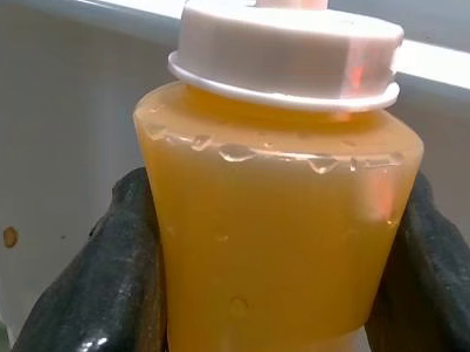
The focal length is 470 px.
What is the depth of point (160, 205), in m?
0.072
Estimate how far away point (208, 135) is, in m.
0.063
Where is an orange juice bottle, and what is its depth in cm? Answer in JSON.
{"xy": [281, 167], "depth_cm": 6.0}
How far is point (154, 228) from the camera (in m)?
0.073
